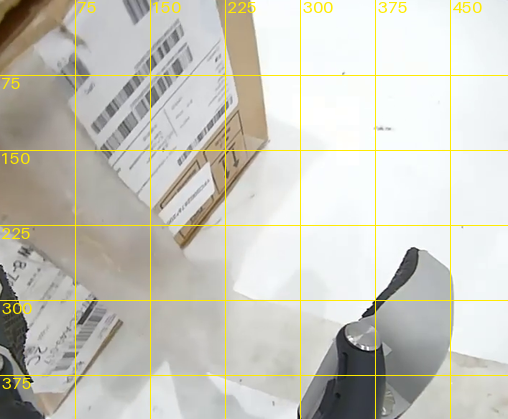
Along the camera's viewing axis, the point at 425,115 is 24.4 centimetres out.
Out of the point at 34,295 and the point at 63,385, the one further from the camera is the point at 63,385.
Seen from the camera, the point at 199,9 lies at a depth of 14.1 centimetres.
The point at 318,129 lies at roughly 25.2 centimetres from the camera.
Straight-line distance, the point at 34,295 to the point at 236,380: 11.5 centimetres.
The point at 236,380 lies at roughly 18.6 centimetres from the camera.
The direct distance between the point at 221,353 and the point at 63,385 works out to 9.5 centimetres.
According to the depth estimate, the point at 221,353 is 19.4 centimetres from the camera.
